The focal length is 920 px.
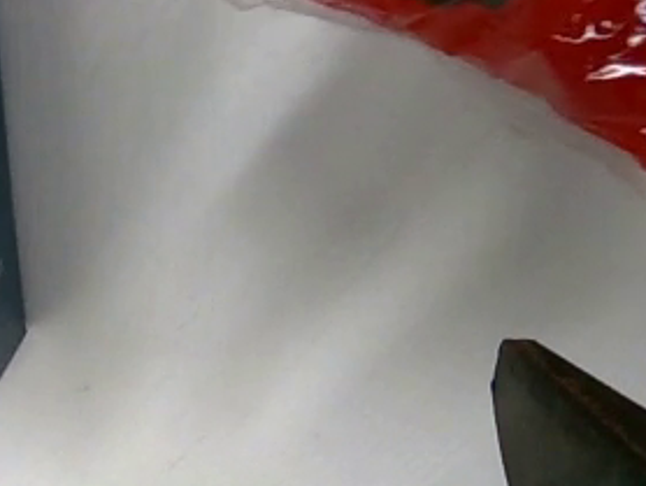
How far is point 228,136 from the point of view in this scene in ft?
0.754

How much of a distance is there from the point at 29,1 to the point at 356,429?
153 millimetres

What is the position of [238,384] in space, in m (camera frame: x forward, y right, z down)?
(0.272, -0.026, 0.042)

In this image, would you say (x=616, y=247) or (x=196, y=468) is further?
(x=196, y=468)

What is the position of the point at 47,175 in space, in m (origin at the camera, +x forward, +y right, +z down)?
(0.239, -0.073, -0.018)

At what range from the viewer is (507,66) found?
0.188 m

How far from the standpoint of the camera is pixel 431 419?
0.273 metres

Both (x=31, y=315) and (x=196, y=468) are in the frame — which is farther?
(x=196, y=468)

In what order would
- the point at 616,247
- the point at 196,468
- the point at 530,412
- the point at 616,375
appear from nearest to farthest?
the point at 530,412 → the point at 616,247 → the point at 616,375 → the point at 196,468

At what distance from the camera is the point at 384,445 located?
28.0 centimetres

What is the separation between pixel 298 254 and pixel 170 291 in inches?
1.54

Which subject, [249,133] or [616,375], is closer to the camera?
[249,133]

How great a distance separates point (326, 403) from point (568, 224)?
3.48 inches

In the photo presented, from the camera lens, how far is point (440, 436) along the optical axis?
0.276 metres

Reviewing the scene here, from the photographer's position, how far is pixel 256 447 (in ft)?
0.932

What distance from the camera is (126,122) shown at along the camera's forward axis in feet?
0.754

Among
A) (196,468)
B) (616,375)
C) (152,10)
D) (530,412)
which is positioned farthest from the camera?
(196,468)

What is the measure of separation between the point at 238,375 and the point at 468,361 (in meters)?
0.067

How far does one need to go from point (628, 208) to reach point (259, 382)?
114 mm

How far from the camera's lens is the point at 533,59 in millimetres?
182

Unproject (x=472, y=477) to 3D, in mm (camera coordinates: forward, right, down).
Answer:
(285, 46, 73)

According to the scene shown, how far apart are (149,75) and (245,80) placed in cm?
2.4

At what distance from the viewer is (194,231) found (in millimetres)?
245
